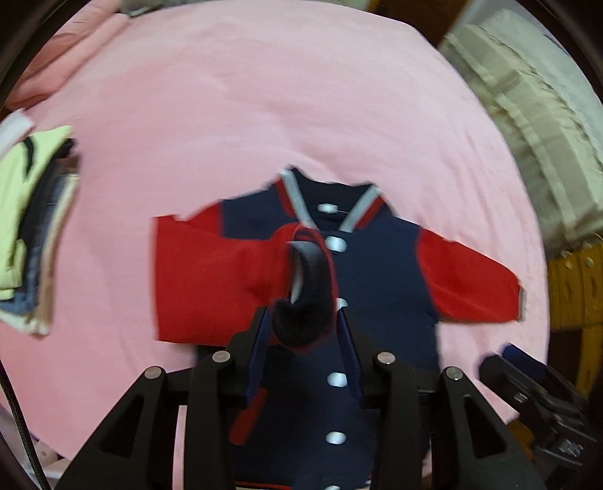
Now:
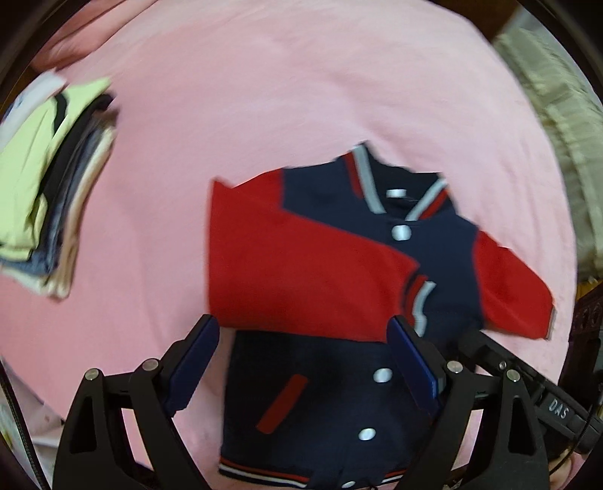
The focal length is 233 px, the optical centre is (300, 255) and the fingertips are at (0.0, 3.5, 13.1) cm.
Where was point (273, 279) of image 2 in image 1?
[218, 300]
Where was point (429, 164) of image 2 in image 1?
[363, 175]
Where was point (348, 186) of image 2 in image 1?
[280, 208]
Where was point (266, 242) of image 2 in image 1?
[210, 268]
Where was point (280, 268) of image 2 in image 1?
[224, 290]
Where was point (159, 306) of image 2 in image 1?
[128, 335]
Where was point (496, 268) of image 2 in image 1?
[444, 263]
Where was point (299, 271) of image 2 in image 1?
[240, 291]
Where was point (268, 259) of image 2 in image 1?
[213, 283]
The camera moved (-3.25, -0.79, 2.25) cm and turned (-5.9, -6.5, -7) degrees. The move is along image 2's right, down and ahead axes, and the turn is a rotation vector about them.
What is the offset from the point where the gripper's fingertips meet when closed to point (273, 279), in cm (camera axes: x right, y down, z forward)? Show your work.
Match in image 1: (218, 300)
Lens distortion: too large to triangulate
Estimated depth ≈ 20.0 cm
Right of the camera = (x − centre x) × depth ÷ focal length = (273 − 300) × 20.0 ÷ 233 = -2.3 cm
Down from the camera = (y − centre y) × depth ÷ focal length = (279 − 255) × 20.0 ÷ 233 = 2.1 cm
From the fingertips = (right, down, depth) − fingertips = (-2.3, 2.1, 20.0) − (0.0, 3.5, 13.1) = (-2.3, -1.4, 6.9) cm
Between the fingers? no
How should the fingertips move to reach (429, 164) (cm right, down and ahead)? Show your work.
Match in image 1: (363, 175)
Lens distortion: too large to triangulate
Estimated depth ≈ 24.9 cm
Right of the camera ≈ 16.4 cm
Down from the camera ≈ -11.7 cm
From the fingertips = (right, down, depth) − fingertips = (16.4, -11.7, 24.9) − (0.0, 3.5, 13.1) = (16.4, -15.2, 11.8) cm
Between the fingers? no
